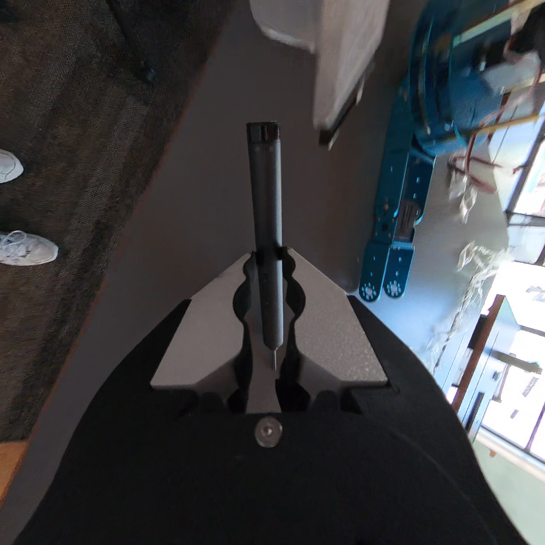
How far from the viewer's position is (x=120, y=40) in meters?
0.854

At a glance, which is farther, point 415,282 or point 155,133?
point 155,133

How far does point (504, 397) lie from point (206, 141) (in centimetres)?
378.2

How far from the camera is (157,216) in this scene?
0.434 feet

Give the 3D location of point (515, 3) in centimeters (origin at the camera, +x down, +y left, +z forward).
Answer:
(-16.1, -14.6, 13.7)

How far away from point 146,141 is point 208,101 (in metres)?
1.068

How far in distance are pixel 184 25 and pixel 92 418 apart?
1434mm

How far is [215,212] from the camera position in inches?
5.90

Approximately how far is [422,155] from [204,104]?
213mm

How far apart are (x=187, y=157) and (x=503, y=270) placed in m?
3.968

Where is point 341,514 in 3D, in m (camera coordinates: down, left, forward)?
(0.042, -0.012, 0.040)

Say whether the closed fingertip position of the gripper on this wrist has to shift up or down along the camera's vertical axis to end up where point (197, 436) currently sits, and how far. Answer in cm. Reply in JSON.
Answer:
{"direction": "down", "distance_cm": 4.9}

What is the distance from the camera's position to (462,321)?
20.01 inches

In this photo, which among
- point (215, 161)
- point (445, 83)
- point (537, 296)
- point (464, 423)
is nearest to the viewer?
point (215, 161)

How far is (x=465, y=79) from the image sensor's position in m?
0.176

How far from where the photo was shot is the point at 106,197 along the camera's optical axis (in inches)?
36.85

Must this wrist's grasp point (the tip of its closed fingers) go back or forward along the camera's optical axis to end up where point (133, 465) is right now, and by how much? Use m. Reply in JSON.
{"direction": "back", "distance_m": 0.108}

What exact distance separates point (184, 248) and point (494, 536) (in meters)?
0.153

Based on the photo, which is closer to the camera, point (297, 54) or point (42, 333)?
point (297, 54)

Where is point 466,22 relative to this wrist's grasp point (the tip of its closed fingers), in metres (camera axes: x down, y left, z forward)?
(-0.163, -0.138, 0.008)

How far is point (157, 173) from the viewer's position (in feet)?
0.418

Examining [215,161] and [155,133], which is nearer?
[215,161]

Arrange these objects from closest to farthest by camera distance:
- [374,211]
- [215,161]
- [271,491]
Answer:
[271,491]
[215,161]
[374,211]

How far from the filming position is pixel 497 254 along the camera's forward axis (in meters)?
0.415

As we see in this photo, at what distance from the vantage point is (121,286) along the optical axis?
0.425 feet

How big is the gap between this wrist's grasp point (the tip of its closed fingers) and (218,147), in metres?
0.073

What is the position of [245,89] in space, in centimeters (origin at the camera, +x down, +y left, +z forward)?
(-11.5, 1.7, 14.4)
